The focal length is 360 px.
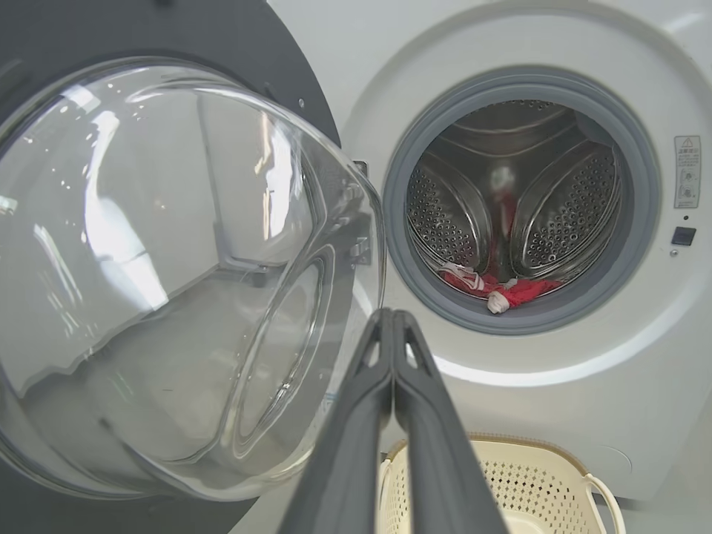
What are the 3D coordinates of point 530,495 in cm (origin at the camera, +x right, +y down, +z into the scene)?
(26.9, 35.6, 51.2)

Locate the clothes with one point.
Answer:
(509, 291)

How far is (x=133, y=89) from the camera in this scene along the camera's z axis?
0.200 metres

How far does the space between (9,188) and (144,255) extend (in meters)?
0.059

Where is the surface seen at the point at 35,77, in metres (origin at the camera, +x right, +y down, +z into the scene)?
(-0.143, -0.085, 0.176)

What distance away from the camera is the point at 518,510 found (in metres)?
0.522

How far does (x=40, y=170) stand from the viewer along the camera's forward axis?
176mm

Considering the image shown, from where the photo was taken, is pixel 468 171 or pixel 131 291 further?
pixel 468 171

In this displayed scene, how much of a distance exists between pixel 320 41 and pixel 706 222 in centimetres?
48.1

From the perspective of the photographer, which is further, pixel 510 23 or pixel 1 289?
pixel 510 23

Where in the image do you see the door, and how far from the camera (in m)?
(146, 274), 0.201 m

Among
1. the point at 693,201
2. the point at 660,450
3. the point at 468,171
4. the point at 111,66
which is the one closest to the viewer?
the point at 111,66

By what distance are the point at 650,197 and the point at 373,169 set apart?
1.069ft

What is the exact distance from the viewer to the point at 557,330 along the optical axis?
0.468 metres

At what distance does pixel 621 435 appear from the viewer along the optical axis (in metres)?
0.470

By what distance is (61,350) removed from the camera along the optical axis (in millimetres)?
182

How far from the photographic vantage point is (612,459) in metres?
0.488

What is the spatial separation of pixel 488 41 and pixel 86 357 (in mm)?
440

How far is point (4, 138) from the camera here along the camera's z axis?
168 millimetres
